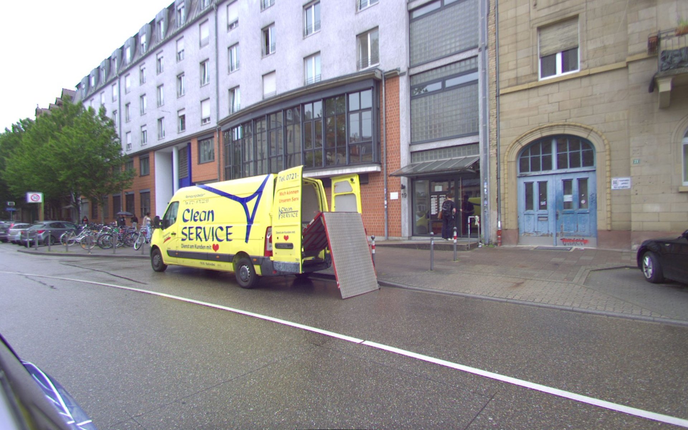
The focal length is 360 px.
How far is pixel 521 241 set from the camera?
12.7 m

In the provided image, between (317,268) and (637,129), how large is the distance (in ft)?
32.2

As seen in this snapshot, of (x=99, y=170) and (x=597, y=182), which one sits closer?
(x=597, y=182)

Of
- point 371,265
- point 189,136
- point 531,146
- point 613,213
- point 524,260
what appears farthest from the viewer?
point 189,136

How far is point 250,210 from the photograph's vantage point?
7.72 metres

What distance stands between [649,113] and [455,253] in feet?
21.3

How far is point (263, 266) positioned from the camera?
289 inches

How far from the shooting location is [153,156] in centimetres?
3176

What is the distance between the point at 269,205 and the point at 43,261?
12309mm

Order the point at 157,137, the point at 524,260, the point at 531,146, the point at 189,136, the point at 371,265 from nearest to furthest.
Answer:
the point at 371,265
the point at 524,260
the point at 531,146
the point at 189,136
the point at 157,137

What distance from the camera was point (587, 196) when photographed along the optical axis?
37.9 ft

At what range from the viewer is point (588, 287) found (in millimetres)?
6778

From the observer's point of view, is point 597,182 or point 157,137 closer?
point 597,182

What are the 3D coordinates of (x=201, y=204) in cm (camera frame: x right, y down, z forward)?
(-347, -22, 906)

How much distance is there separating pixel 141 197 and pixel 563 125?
34.2 metres

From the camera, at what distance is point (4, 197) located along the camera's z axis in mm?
46318

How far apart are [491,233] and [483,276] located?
5482mm

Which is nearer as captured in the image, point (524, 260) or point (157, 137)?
point (524, 260)

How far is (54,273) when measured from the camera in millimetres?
10463

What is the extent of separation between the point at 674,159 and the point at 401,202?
8693mm

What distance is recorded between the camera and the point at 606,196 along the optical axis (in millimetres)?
10890

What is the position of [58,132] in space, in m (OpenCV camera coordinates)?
(-26.12, -7.36, 33.34)

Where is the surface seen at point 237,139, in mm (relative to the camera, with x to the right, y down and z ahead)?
(-6293, -4533, 22320)
